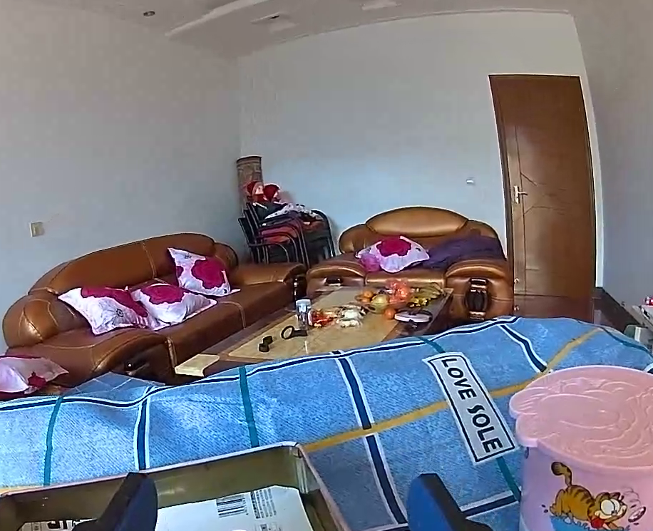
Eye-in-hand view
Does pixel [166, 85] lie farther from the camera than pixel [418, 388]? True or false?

true

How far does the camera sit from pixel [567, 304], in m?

around 3.60 metres

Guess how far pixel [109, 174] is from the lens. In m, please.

around 2.93 metres

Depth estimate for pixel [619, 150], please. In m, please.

around 3.09 metres

